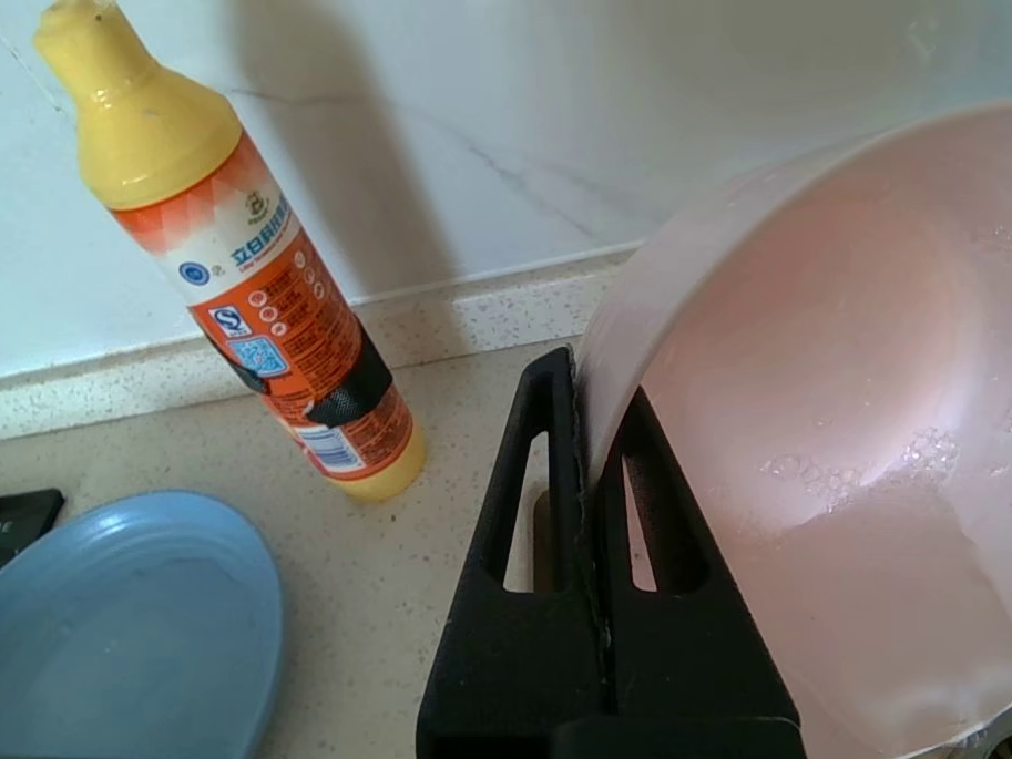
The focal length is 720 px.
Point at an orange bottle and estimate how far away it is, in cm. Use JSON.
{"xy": [257, 276], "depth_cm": 27.4}
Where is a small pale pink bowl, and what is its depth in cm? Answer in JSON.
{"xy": [900, 422], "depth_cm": 18.1}
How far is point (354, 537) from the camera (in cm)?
36.6
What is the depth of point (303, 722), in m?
0.301
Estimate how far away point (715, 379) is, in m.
0.172
